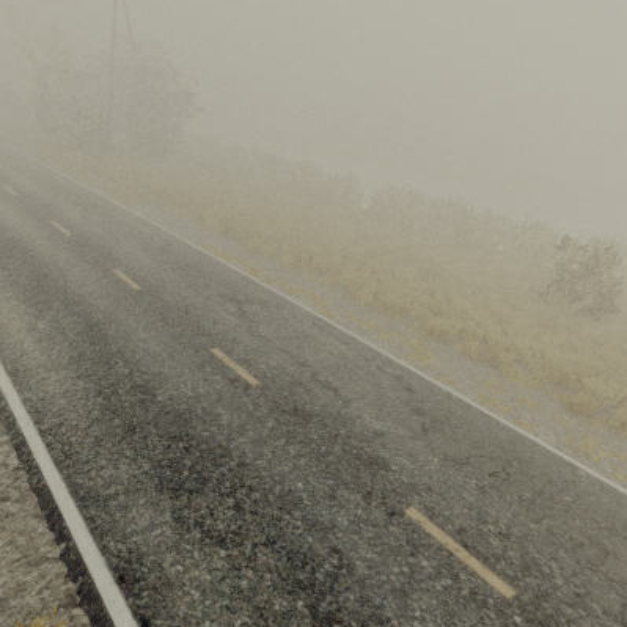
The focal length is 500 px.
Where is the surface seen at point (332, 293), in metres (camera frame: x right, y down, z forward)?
(0.50, -0.54, 15.13)

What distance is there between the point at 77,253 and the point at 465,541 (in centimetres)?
1228

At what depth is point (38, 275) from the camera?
11883mm

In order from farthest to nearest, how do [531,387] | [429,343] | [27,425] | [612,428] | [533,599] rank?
[429,343] → [531,387] → [612,428] → [27,425] → [533,599]

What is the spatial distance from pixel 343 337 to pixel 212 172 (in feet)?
79.8

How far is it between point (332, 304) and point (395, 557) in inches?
360

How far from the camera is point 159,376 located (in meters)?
8.45

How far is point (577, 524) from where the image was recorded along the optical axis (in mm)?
6805

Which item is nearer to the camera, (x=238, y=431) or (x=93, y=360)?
(x=238, y=431)

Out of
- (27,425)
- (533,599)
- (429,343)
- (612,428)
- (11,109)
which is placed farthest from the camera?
(11,109)

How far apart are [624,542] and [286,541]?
14.9ft

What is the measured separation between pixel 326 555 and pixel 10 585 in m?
3.33

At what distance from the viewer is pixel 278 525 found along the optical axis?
574 cm

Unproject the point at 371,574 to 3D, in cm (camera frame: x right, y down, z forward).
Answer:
(63, 288, 531)

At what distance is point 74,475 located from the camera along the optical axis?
6.01m

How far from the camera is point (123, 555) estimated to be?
503cm

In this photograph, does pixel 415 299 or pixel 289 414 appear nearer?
pixel 289 414

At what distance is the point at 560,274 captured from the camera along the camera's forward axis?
1668 centimetres

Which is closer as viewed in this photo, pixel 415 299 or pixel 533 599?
pixel 533 599

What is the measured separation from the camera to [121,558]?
4989 mm
